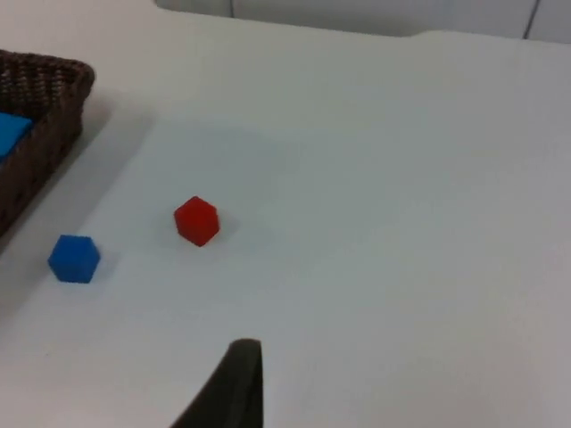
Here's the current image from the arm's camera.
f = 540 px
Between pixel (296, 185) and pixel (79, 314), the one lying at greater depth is pixel (296, 185).
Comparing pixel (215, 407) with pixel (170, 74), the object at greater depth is pixel (170, 74).
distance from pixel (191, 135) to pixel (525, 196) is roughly 34.7 centimetres
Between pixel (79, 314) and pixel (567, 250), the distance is 42.1 centimetres.
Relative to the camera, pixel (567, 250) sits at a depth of 47.9 centimetres.
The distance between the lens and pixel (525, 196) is 52.2 centimetres.
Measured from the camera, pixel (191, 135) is 59.8 centimetres away.
